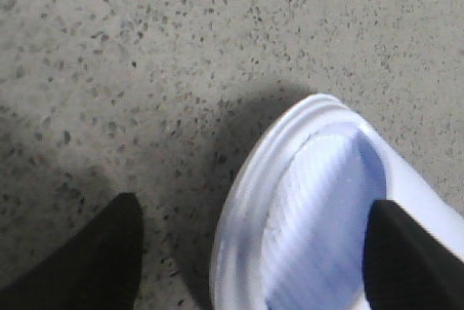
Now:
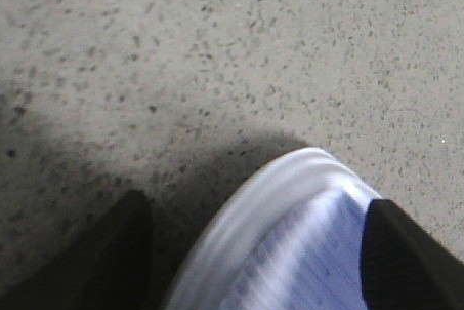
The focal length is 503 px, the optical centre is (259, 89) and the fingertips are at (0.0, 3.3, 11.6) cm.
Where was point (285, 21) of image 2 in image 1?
[312, 1]
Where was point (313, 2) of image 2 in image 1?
out of view
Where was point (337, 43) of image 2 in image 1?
[350, 26]
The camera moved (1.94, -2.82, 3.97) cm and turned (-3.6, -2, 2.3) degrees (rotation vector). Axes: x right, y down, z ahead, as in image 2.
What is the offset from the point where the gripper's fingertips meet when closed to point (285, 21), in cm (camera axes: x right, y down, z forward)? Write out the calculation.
Match in image 1: (312, 1)
Lens distortion: small
Without the rotation = (312, 1) rotated by (3.6, 2, -2.3) degrees = (326, -35)
Shift in y = -35 - 21 = -56 px
Pixels from centre = -35 - 89 = -124 px
Depth = (focal length · move down - pixels from centre · move ahead) / shift = (503 · (-2.82) - (-124) · 3.97) / (-56) = (-1418.46 - (-492.28)) / (-56) = -926.18 / (-56) = 16.5 cm
Right of the camera = (x - centre x) · depth / focal length = (285 - 259) · 16.5 / 503 = 0.9 cm
Down from the camera = (y - centre y) · depth / focal length = (21 - 89) · 16.5 / 503 = -2.2 cm
From the fingertips = (right, down, depth) - fingertips = (0.9, -2.2, 16.5) - (0.0, 3.3, 11.6) = (0.9, -5.5, 4.9) cm
Between the fingers? no
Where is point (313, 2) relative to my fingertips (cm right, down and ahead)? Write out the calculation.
Match in image 1: out of view, so can't triangulate
Estimated depth ≈ 17.9 cm
Right of the camera = (x - centre x) · depth / focal length = (313 - 259) · 17.9 / 503 = 1.9 cm
Down from the camera = (y - centre y) · depth / focal length = (2 - 89) · 17.9 / 503 = -3.1 cm
From the fingertips = (right, down, depth) - fingertips = (1.9, -3.1, 17.9) - (0.0, 3.3, 11.6) = (1.9, -6.4, 6.3) cm
Between the fingers? no
